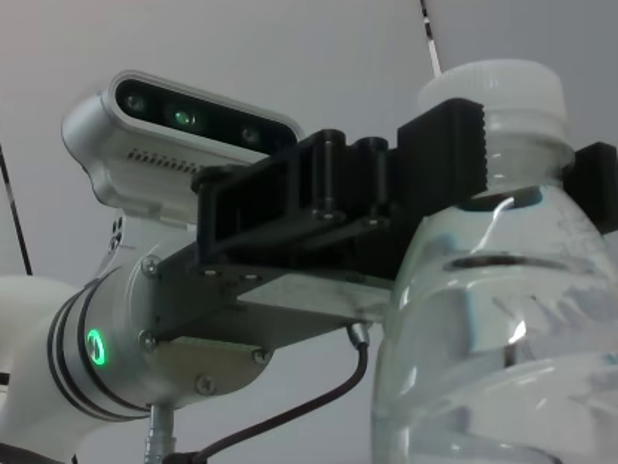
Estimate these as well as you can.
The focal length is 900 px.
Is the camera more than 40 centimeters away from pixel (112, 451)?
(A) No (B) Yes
(B)
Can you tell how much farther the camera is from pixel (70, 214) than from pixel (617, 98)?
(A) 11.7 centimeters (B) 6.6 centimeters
(A)
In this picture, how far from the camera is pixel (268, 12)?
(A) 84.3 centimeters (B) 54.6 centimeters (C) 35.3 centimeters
(A)
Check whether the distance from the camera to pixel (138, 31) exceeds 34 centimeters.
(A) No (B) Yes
(B)
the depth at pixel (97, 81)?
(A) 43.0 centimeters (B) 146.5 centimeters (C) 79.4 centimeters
(C)
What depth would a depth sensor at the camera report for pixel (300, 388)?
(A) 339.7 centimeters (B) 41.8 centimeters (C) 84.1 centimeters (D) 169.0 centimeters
(C)
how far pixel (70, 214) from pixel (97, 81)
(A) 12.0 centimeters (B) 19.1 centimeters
(A)
